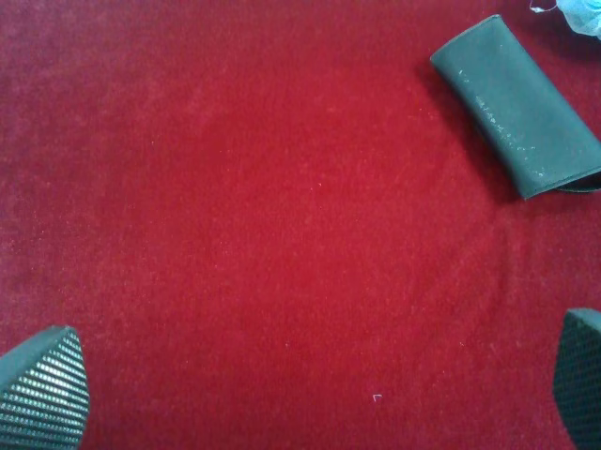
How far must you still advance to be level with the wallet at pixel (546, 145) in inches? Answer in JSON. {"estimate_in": 12.1}
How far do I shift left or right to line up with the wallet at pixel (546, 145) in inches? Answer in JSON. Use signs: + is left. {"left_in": -7.0}
